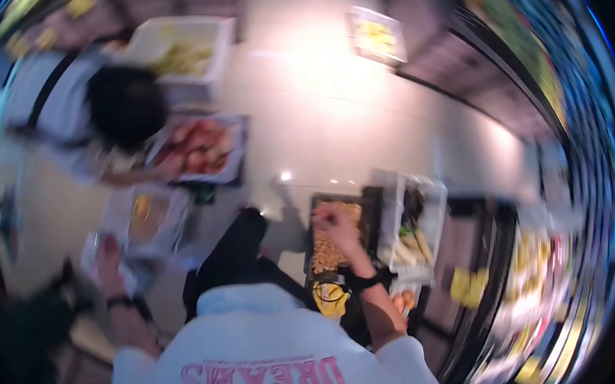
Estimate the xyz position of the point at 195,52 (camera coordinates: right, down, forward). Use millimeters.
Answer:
(-604, -761, 941)

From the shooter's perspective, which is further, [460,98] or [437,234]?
[460,98]

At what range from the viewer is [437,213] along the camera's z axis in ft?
3.588

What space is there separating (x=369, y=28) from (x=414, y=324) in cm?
206.8

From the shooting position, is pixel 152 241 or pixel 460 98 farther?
pixel 460 98

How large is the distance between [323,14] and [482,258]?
1.786 m

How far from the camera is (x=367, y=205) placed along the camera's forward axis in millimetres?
1346

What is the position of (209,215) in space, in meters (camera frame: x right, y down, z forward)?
(-0.546, 0.138, 1.162)

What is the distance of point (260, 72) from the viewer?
1.224 metres

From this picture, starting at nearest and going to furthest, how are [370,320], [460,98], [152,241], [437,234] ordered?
[370,320] < [152,241] < [437,234] < [460,98]

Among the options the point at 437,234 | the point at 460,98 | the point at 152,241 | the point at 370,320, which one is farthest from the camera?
the point at 460,98

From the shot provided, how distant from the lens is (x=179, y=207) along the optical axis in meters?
0.954

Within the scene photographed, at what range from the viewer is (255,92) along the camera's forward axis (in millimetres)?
1242

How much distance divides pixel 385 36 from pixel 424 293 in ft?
5.991

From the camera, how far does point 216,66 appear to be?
3.306ft

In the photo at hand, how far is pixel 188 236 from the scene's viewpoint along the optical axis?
1.070 meters

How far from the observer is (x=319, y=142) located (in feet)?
4.235

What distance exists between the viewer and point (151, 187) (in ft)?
2.836

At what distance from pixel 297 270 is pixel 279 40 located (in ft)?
4.758

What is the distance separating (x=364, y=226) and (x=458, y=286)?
0.682 meters

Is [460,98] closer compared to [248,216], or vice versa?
[248,216]

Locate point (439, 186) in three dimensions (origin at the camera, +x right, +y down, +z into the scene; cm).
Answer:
(72.5, -2.1, 107.7)

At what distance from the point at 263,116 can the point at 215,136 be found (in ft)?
1.412
